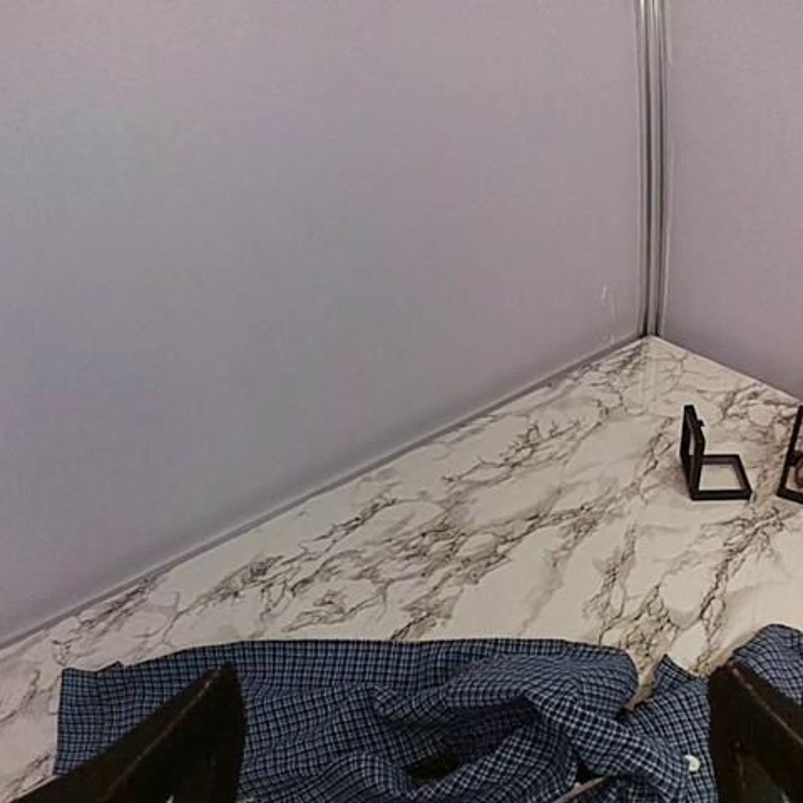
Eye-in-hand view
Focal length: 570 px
The approach-axis offset between the TCP and the blue checked garment near column 522, row 715 is 12 cm.
The TCP, moving up or down in the tool frame to center on the blue checked garment near column 522, row 715, needs to go 18 cm down.
With respect to the fingers, the blue checked garment near column 522, row 715 is located on the right.
